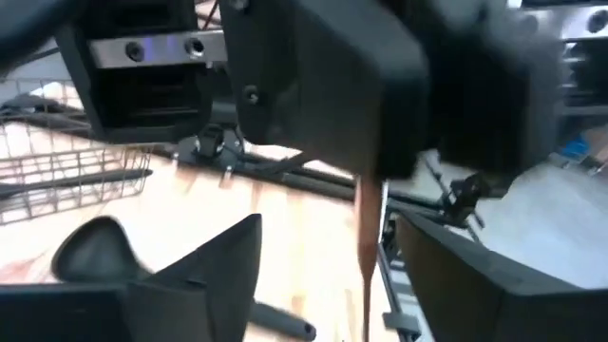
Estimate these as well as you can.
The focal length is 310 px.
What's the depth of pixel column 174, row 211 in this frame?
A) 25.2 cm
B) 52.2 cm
B)
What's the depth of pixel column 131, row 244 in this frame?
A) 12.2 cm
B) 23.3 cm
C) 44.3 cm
C)
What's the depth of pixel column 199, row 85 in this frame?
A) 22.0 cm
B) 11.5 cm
B)
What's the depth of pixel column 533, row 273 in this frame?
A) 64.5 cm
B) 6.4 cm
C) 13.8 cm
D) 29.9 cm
B)
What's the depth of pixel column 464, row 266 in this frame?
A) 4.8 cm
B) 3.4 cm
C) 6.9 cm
C)
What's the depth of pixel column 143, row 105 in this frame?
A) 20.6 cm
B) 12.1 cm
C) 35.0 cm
B)
